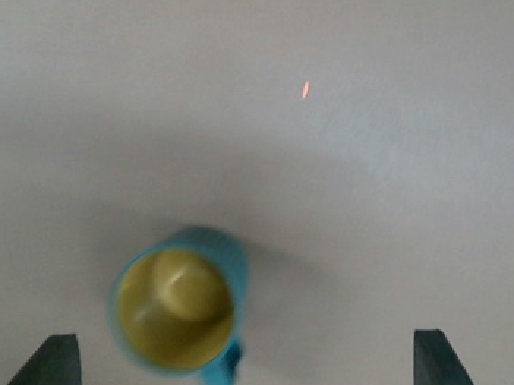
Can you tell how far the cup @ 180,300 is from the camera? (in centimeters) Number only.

43.9

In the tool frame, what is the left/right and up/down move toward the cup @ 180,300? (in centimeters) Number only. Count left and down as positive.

+6.7, +10.0

